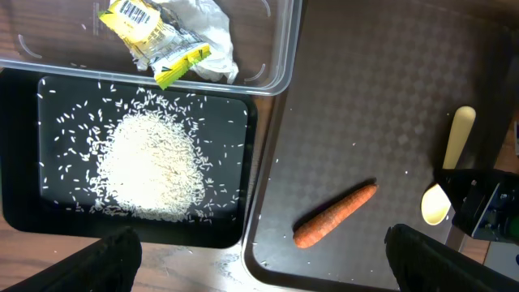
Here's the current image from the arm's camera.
Along the line the hand is pointing, how far ahead of the fingertips does the black tray at pixel (33,214) lie in m? Answer in JSON.
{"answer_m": 0.178}

The black tray at pixel (33,214), left or right of the fingertips, and how much in m? Answer in JSON. Use signs: + is right.
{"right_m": -0.279}

